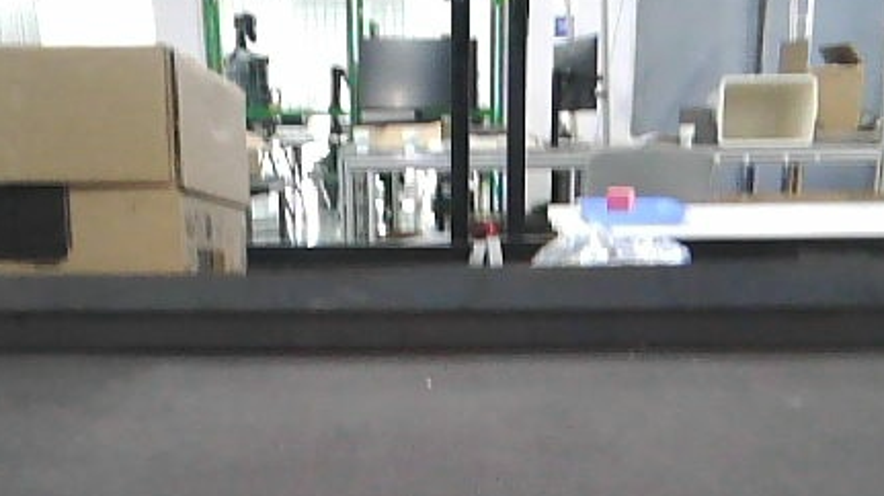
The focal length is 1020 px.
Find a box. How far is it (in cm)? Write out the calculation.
Location: (140, 115)
Endpoints: (16, 183), (23, 47)
Span in pixels = √((23 - 16)² + (183 - 47)²) = 136 px
Real span ≈ 12.7 cm
Depth = focal length · real span / span in pixels = 1020 · 12.7 / 136 = 95.2 cm
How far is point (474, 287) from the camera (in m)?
0.967
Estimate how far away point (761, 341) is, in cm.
97.0
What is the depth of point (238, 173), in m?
1.185
